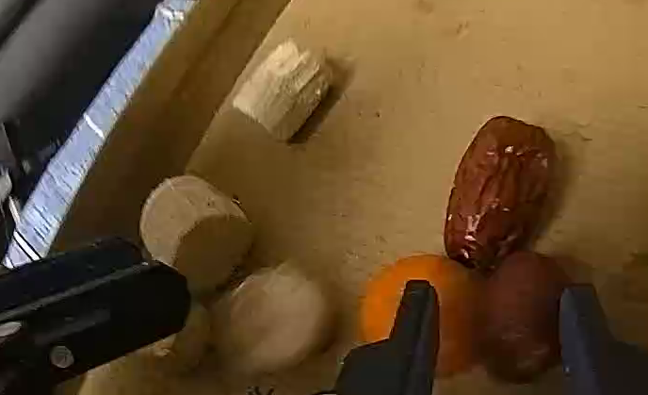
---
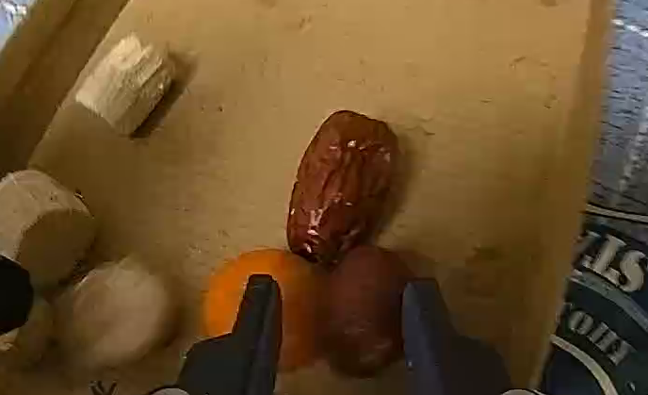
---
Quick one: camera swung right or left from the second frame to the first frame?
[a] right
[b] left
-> [b]
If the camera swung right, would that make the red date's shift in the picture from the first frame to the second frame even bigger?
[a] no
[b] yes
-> [b]
